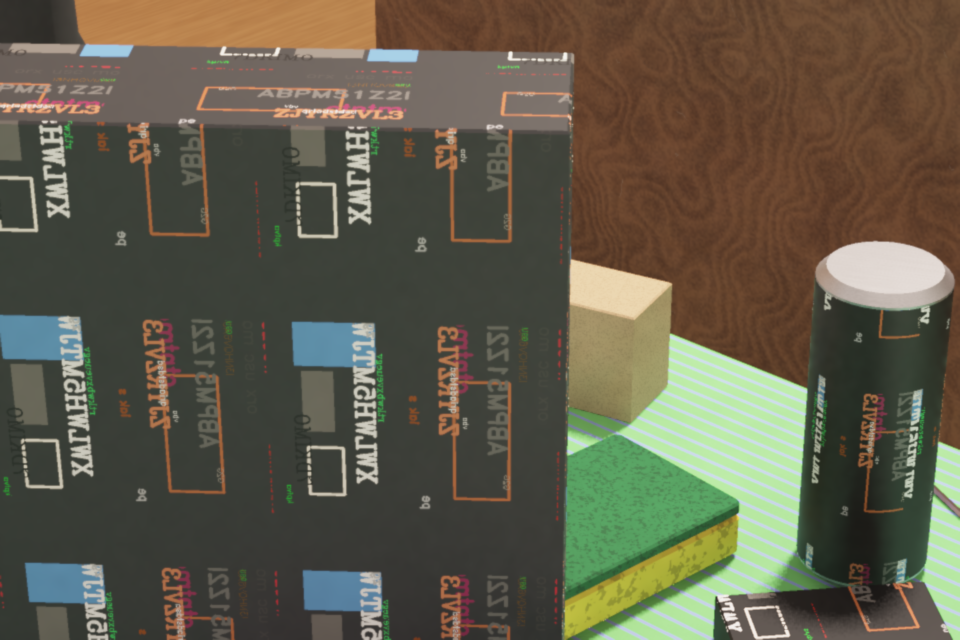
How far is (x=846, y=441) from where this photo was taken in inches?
36.59

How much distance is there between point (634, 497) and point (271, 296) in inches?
12.82

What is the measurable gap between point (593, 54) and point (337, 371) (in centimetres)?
72.8

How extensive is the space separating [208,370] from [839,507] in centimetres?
33.6

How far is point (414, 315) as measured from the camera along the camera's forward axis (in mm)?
685

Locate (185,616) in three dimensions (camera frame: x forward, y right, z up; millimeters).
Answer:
(738, -91, -91)

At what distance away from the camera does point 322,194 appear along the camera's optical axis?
66.9 centimetres

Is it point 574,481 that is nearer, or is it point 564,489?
point 564,489

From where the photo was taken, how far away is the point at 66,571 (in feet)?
2.403

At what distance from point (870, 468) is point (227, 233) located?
1.144ft

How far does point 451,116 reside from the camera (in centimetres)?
66.6

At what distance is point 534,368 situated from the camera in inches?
27.20

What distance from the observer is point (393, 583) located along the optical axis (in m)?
0.728

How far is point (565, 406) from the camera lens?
27.41 inches

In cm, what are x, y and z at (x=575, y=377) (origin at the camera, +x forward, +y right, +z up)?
(108.5, 4.3, -2.6)

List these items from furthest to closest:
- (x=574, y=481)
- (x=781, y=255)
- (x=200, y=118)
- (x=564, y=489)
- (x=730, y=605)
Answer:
(x=781, y=255) > (x=574, y=481) > (x=730, y=605) > (x=564, y=489) > (x=200, y=118)
